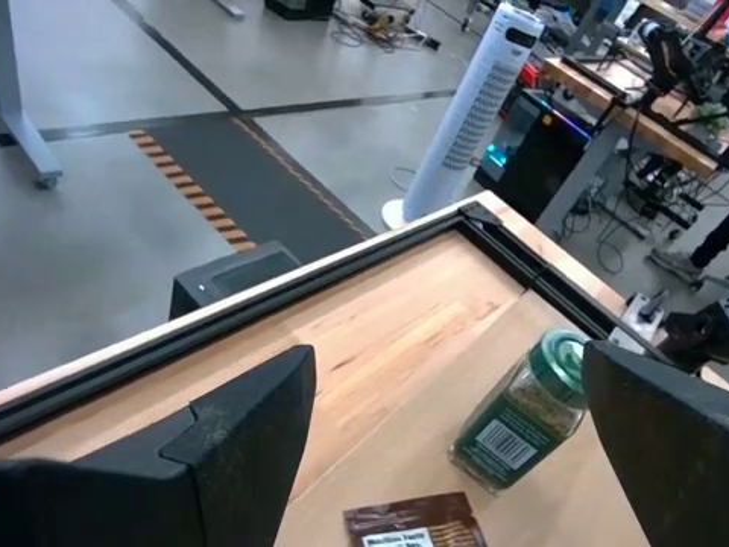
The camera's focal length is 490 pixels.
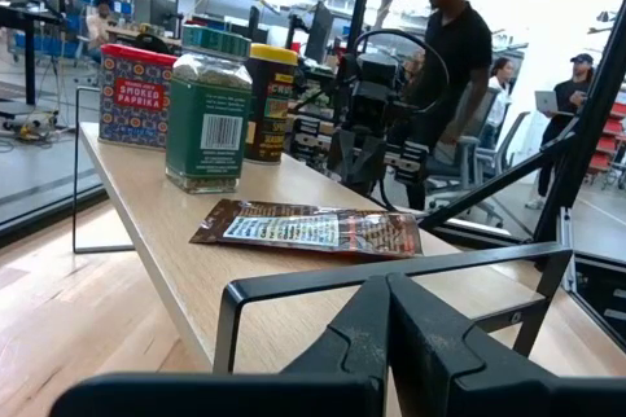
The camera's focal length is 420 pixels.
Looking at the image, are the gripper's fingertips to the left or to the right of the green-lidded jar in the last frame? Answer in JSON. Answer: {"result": "right"}
